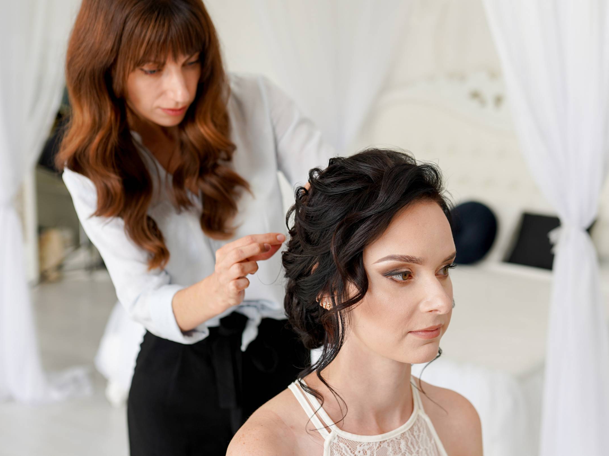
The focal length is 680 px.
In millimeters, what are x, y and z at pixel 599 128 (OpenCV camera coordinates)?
(802, -271, 1845)

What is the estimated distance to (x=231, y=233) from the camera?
56.4 inches

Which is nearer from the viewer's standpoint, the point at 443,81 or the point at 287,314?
the point at 287,314

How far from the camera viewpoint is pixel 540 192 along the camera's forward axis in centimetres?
389

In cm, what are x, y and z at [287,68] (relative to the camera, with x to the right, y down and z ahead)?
(-8, -72, 305)

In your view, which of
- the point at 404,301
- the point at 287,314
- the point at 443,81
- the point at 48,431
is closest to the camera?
the point at 404,301

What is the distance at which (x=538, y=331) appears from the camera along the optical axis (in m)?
2.71

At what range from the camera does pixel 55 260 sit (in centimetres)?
565

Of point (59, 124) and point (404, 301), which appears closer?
point (404, 301)

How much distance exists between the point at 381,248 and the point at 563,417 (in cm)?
126

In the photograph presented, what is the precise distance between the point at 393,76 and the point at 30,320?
107 inches

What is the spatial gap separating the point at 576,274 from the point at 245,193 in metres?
1.10

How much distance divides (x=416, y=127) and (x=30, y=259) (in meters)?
3.19

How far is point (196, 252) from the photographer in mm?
1451

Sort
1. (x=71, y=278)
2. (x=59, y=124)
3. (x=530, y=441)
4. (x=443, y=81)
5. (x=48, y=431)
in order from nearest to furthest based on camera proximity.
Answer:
(x=59, y=124), (x=530, y=441), (x=48, y=431), (x=443, y=81), (x=71, y=278)

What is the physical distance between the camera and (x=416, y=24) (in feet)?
14.2

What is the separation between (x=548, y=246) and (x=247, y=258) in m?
2.97

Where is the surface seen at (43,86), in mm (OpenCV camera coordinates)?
(-1228, -670, 3199)

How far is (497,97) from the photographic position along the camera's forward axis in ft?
13.2

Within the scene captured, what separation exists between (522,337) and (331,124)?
1.29 meters

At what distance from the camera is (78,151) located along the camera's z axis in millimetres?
1355

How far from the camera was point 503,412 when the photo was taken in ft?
7.18

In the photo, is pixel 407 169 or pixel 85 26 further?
pixel 85 26
